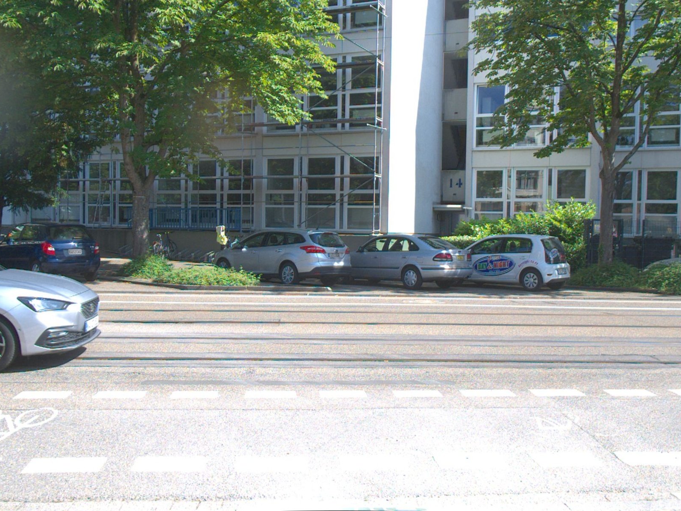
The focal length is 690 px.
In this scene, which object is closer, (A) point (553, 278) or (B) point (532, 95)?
(A) point (553, 278)

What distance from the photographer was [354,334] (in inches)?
387

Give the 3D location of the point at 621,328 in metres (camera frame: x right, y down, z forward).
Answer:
(4.52, 1.11, 11.11)

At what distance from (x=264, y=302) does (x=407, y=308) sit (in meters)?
3.02

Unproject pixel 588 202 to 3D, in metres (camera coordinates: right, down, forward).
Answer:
(10.83, -2.21, 30.17)

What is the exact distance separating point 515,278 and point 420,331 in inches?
359

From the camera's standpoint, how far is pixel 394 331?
10265 millimetres

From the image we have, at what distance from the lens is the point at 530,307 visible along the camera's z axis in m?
14.0

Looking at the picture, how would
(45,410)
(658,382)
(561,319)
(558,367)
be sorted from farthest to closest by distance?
(561,319) > (558,367) > (658,382) > (45,410)

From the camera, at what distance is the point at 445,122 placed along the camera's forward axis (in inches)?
1322

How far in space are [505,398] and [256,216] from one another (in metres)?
22.6

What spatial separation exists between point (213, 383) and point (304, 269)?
10.8 m

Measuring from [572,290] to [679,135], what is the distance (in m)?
15.7

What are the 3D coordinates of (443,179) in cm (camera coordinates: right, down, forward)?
(499, -351, 3339)

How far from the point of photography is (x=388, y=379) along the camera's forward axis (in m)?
7.28

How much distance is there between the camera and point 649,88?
20192 mm

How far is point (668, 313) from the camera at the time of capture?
1332 centimetres

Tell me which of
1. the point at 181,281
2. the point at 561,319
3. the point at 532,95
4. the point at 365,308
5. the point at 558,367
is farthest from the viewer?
the point at 532,95

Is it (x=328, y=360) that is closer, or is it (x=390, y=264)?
(x=328, y=360)

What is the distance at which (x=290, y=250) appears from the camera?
18050mm

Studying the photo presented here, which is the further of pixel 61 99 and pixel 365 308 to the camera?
pixel 61 99

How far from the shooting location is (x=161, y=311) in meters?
12.4

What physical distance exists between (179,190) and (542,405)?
25582mm
